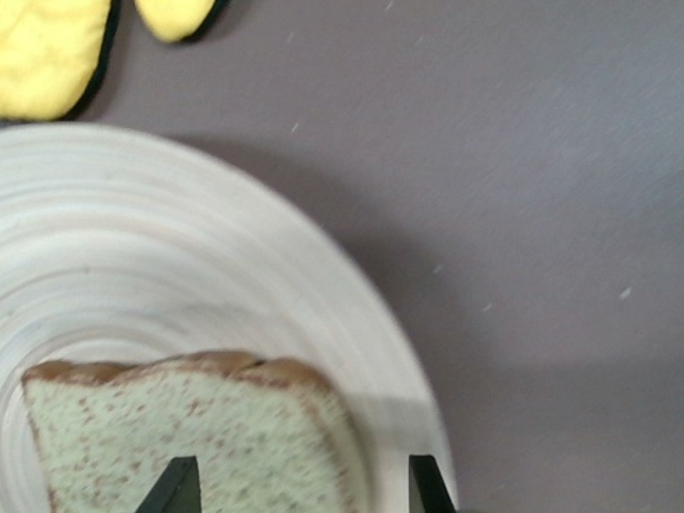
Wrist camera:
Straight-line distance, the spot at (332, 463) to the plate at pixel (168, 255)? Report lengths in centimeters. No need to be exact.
10 cm or so.
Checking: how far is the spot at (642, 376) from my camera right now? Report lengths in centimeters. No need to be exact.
Roughly 21 cm.
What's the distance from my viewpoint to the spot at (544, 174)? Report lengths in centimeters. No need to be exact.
Close to 21 cm.
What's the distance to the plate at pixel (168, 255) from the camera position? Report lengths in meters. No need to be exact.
Depth: 0.21 m.
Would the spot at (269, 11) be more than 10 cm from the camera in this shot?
Yep
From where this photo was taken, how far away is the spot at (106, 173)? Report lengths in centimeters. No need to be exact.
I'd say 20 cm.
